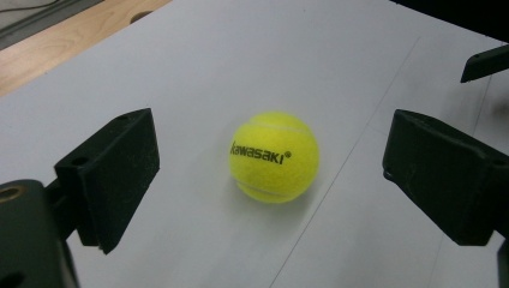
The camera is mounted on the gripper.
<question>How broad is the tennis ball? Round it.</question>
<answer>6 cm</answer>
